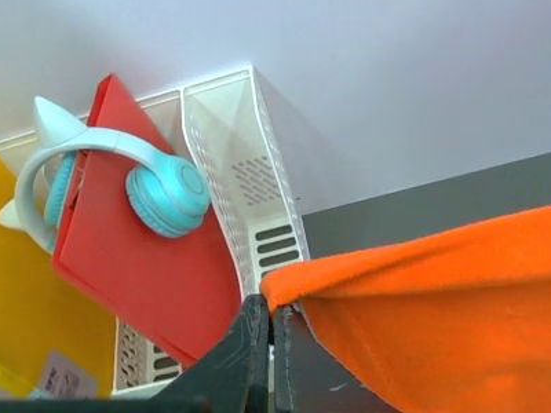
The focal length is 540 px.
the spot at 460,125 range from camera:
70.9 centimetres
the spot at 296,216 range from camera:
70.5 centimetres
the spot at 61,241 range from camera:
43.9 centimetres
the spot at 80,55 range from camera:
55.9 centimetres
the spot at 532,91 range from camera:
68.0 centimetres
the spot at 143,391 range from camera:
59.2 centimetres
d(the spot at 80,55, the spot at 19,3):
7.2 centimetres
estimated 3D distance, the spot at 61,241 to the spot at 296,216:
33.5 centimetres
